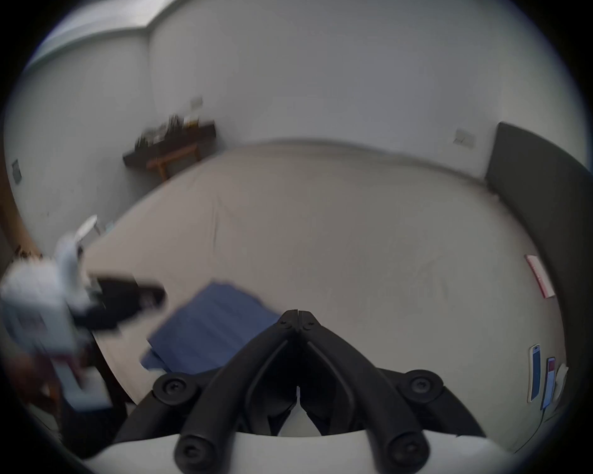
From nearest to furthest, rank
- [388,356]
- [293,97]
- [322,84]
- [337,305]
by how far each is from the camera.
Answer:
[388,356], [337,305], [322,84], [293,97]

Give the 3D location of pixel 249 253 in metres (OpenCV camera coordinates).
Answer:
(-0.106, 0.037, 0.390)

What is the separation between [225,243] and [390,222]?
0.43 m

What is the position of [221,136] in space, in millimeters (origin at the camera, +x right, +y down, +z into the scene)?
(-697, -932, 1397)

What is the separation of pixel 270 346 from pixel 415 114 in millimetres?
1351

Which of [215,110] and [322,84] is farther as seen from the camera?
[215,110]

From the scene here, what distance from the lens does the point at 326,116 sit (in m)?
1.04

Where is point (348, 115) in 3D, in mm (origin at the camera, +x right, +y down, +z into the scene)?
(342, -812, 982)

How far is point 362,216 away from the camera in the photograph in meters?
0.47

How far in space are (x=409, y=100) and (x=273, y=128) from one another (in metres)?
0.99

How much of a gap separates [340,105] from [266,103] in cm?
54.4

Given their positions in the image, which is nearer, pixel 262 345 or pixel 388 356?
pixel 262 345

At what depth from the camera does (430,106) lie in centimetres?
71.7

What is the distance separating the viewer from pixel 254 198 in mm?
582

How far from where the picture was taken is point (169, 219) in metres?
0.54

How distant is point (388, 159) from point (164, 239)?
1.09 meters

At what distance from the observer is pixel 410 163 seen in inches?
32.33

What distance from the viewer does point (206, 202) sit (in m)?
0.59

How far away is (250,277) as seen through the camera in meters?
0.34

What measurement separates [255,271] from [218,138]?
1600 mm

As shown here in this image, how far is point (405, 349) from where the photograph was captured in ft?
0.69

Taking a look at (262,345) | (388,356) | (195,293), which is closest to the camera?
(262,345)
